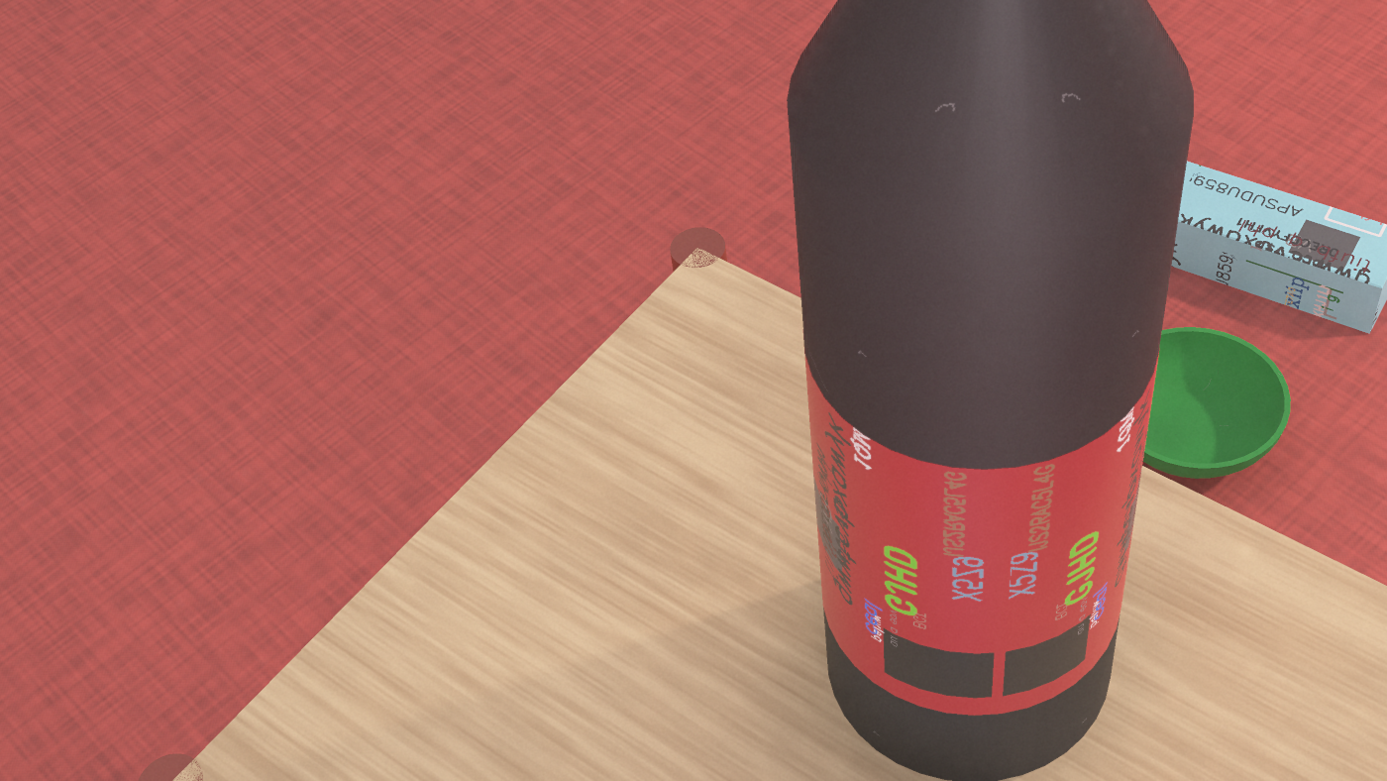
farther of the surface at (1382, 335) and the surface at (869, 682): the surface at (1382, 335)
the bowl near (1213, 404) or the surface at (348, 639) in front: the surface at (348, 639)
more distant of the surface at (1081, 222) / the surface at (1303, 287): the surface at (1303, 287)
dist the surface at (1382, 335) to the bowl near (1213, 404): 4.3 inches
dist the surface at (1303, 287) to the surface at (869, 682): 23.4 inches
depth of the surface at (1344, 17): 47.8 inches
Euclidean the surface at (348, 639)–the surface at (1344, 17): 33.8 inches
